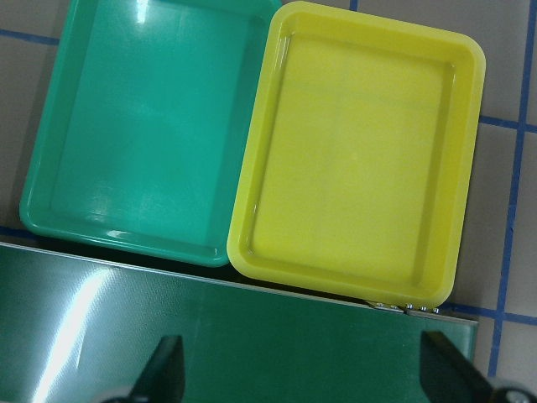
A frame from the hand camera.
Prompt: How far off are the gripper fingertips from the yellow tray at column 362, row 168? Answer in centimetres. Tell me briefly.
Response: Around 34.7cm to the yellow tray at column 362, row 168.

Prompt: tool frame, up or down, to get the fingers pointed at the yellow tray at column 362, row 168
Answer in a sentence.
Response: Shift up.

